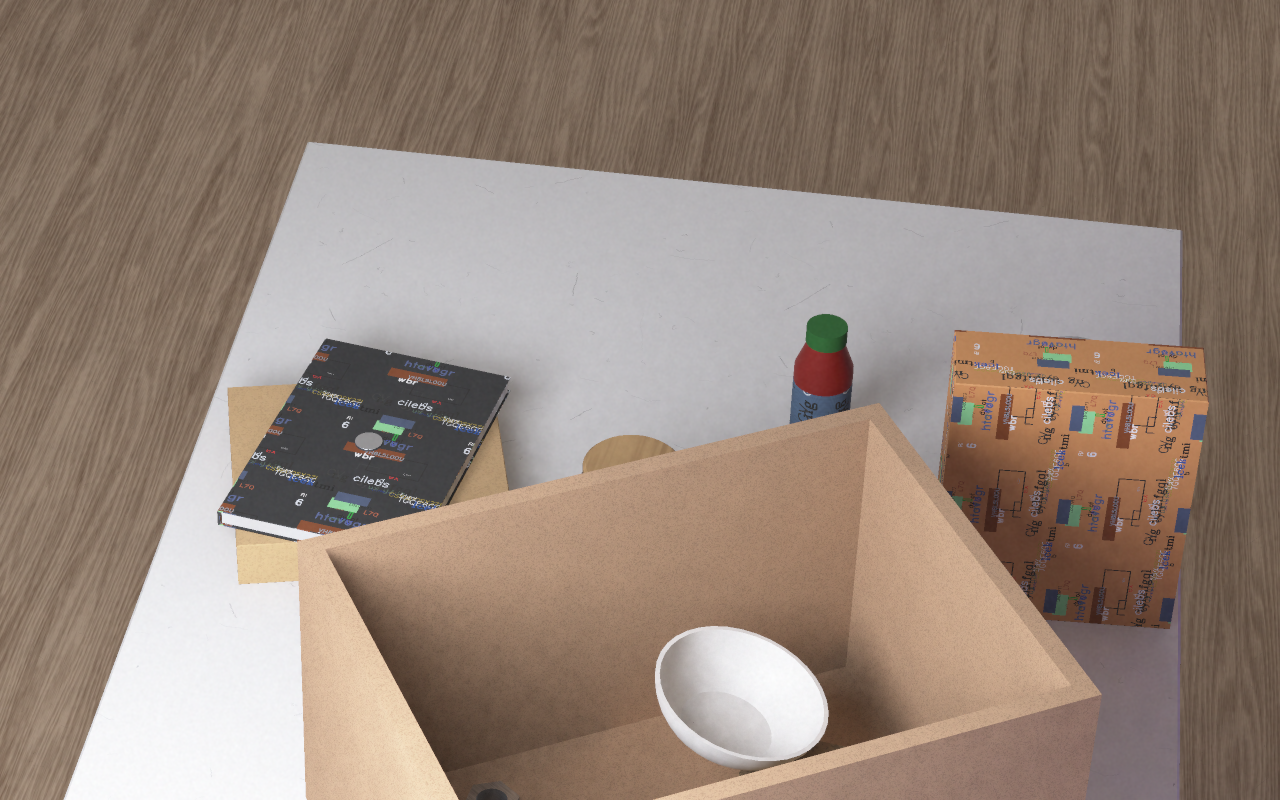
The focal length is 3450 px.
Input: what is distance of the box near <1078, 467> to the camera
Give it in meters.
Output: 2.34 m
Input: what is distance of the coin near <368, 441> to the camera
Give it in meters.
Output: 2.48 m
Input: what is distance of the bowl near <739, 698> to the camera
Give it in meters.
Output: 2.24 m
